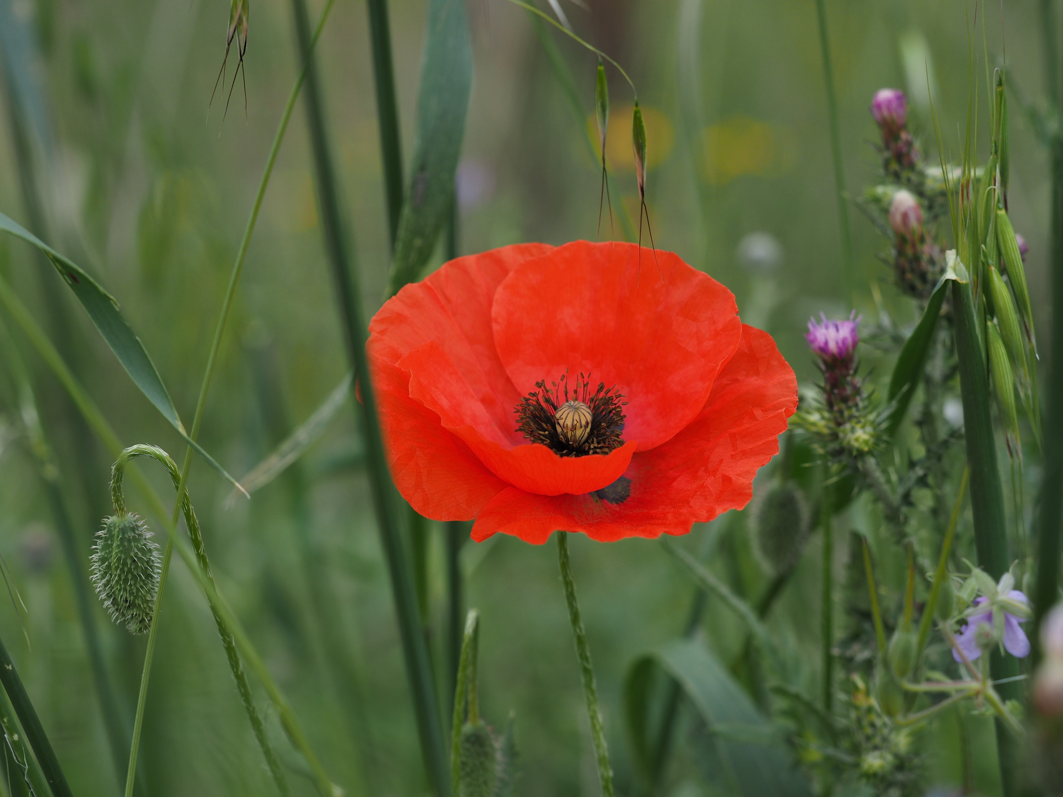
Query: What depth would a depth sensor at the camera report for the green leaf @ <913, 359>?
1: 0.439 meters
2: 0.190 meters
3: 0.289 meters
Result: 2
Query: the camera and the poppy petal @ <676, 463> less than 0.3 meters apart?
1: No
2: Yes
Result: 2
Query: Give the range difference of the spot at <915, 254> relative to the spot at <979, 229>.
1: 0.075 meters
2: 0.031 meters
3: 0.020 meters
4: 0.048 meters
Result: 4
